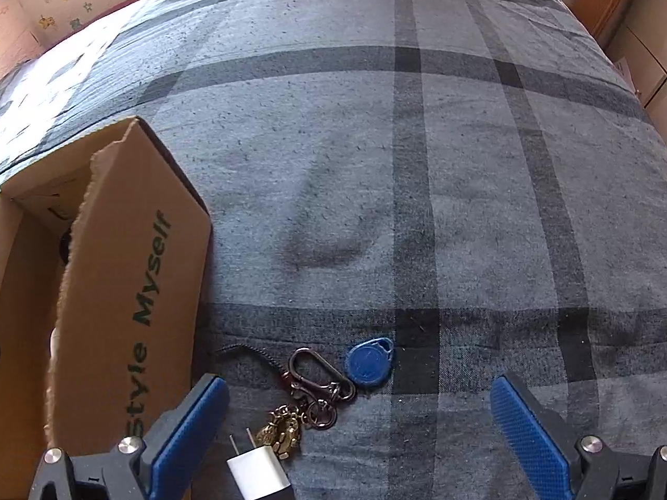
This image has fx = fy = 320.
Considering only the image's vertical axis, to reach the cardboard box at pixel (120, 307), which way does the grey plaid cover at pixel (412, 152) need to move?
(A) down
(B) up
A
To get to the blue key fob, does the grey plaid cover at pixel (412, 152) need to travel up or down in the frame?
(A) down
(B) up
A
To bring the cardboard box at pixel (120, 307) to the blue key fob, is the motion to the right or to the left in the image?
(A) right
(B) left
A
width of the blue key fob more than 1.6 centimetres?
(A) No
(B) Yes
B
